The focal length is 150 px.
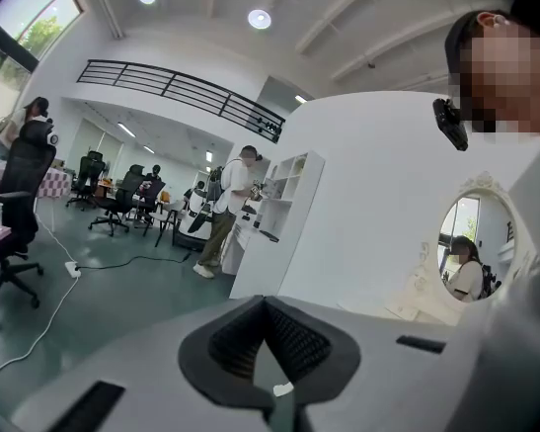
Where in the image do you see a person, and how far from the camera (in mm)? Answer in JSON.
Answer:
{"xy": [235, 206], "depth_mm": 1620}

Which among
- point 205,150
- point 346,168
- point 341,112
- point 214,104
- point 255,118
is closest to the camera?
point 346,168

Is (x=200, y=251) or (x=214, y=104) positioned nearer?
(x=200, y=251)

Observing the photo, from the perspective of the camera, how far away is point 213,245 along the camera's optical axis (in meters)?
1.640

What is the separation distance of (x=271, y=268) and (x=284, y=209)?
0.888 m

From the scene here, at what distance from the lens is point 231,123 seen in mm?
3193

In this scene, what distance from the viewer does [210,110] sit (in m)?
3.033

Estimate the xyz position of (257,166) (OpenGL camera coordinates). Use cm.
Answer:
(-38.0, 150.0, -439.2)

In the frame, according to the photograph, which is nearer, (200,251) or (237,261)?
(237,261)

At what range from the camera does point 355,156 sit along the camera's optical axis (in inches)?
52.98

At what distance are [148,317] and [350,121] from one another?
108.88 inches

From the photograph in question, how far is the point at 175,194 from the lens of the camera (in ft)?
18.022

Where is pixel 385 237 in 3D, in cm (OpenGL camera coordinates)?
(79.6, -14.0, -88.2)

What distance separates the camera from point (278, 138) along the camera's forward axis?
3854mm

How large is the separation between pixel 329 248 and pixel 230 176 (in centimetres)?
124.9

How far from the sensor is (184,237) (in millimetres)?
2279

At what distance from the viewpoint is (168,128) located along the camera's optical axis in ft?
9.986

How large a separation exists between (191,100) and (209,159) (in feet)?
7.237
